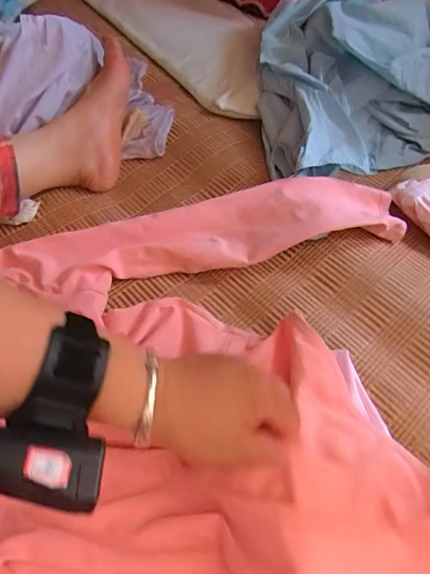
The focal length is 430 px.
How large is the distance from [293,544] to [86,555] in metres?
0.142

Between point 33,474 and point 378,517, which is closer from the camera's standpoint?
point 33,474

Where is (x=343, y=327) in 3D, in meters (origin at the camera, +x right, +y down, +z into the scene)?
(0.125, 0.036, 0.462)

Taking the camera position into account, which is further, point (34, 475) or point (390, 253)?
point (390, 253)

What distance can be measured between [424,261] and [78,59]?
0.463 meters

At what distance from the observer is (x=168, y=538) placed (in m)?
0.338

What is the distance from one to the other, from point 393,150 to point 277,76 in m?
0.191

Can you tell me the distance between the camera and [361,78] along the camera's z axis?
0.587 m

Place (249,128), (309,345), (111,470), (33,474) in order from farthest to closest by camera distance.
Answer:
(249,128) > (309,345) > (111,470) > (33,474)

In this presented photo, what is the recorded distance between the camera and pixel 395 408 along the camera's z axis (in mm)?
428

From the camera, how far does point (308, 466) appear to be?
318 millimetres

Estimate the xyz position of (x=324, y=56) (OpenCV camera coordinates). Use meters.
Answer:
(0.150, -0.317, 0.577)

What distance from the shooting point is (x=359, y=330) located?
18.17 inches

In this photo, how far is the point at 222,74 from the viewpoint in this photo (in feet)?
2.026

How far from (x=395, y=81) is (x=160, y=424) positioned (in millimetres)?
538

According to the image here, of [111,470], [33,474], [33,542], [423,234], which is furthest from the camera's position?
[423,234]

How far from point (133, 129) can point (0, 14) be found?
1.044 feet

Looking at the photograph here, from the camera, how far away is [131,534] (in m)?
0.339

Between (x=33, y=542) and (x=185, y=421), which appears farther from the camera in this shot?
(x=33, y=542)

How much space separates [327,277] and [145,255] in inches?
7.76

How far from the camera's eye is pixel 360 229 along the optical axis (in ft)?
1.684

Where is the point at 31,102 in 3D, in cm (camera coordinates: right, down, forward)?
(-21.5, -21.5, 46.4)

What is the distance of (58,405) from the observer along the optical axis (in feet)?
0.801
